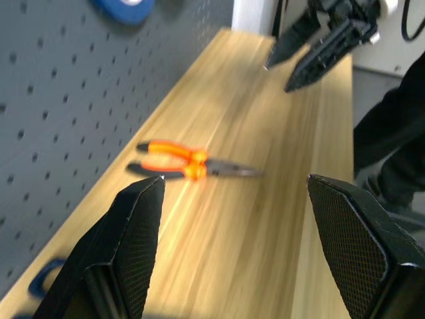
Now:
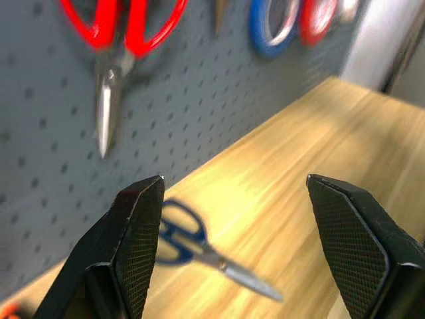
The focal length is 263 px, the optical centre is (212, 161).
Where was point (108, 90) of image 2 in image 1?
out of view
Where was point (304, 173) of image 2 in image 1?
[220, 157]
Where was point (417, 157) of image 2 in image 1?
[325, 102]
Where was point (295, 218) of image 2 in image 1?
[224, 221]
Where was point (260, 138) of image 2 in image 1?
[160, 127]
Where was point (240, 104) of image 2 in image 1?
[120, 92]
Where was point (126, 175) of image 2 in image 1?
out of view
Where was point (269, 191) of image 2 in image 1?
[187, 195]
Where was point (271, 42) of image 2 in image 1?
[133, 1]
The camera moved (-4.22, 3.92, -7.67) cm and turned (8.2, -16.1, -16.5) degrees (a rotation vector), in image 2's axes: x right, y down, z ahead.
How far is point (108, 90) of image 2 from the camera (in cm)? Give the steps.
Same point in image 1: out of view, so can't triangulate
Depth by eye ≈ 22.3 cm
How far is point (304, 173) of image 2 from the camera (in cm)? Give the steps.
Same point in image 1: (220, 157)
Lens distortion: small
Corrected for the turn = (220, 157) rotated by (-8.2, 16.1, 16.5) degrees = (291, 209)
Parallax in y = 209 - 173 = 36 px
Pixels from centre = 209 - 161 = 48 px
Depth = (focal length * move down - pixels from centre * move ahead) / parallax = (263 * 3.92 - 48 * (-7.67)) / 36 = (1030.96 - (-368.16)) / 36 = 1399.12 / 36 = 38.9 cm
